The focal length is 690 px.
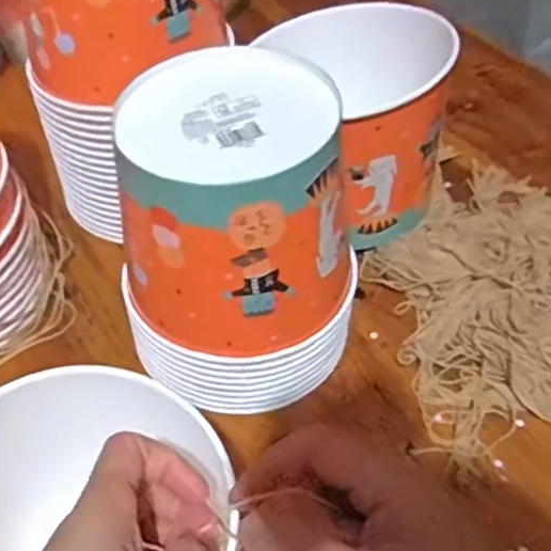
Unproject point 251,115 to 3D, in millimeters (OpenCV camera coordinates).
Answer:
(-15, -92, 410)

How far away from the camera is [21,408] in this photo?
1.153 ft

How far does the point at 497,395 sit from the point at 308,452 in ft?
0.450

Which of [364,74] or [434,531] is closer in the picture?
[434,531]

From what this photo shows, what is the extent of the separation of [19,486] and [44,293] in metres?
0.233

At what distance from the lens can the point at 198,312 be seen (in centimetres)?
41.9

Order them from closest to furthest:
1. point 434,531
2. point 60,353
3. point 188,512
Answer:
point 188,512 < point 434,531 < point 60,353

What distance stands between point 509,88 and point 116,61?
0.431 metres

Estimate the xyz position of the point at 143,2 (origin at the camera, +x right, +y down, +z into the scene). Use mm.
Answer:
(-89, -181, 468)

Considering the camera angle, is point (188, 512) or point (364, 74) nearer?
point (188, 512)

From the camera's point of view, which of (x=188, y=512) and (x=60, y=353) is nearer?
(x=188, y=512)

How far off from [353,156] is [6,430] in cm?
30.5

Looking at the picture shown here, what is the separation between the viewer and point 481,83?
0.739 m

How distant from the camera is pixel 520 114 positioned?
2.361 feet

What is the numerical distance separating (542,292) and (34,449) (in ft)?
1.209

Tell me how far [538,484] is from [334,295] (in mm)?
181

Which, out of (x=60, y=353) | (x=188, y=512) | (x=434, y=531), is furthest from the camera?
(x=60, y=353)

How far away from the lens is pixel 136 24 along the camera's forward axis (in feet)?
1.562

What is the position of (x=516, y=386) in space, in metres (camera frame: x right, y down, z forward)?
(0.166, 0.078, 0.493)

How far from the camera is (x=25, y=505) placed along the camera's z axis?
0.350 metres

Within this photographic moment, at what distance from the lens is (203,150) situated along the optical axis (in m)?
0.390

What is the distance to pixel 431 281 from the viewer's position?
0.540m

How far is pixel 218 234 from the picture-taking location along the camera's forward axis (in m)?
0.380
